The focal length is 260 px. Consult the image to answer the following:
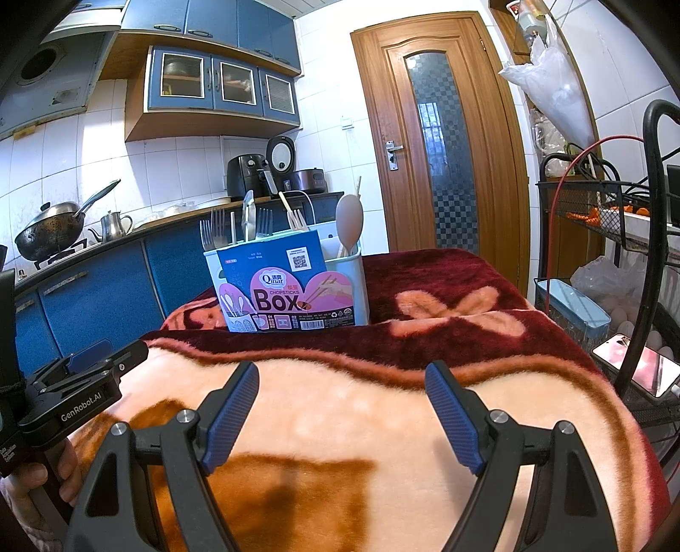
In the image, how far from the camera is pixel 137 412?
170mm

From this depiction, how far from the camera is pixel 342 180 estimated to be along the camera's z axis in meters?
1.55

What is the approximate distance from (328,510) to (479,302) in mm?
289

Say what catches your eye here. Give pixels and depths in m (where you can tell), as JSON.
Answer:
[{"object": "wire rack", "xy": [616, 212]}, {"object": "pale blue utensil holder", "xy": [361, 284], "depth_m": 0.285}, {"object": "blanket-covered table", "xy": [340, 403], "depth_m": 0.174}, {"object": "spoon", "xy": [349, 221], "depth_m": 0.234}]

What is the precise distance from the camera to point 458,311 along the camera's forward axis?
300 millimetres

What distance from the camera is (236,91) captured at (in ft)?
3.26

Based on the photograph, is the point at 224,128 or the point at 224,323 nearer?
the point at 224,323

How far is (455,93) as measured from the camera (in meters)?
1.01

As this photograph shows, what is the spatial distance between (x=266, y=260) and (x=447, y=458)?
23.2 cm

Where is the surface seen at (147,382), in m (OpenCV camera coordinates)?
(-0.213, 0.097, 0.218)

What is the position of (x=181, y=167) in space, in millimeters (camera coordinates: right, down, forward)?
(-866, -694, 1097)

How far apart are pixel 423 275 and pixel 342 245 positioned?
19.3cm

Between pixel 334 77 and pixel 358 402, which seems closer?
pixel 358 402

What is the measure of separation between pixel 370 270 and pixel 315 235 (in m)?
0.25

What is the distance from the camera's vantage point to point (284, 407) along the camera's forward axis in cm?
17.7

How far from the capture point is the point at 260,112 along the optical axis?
1.16m

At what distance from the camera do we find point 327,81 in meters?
1.29

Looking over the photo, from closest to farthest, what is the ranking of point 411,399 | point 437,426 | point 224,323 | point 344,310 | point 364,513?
1. point 364,513
2. point 437,426
3. point 411,399
4. point 344,310
5. point 224,323
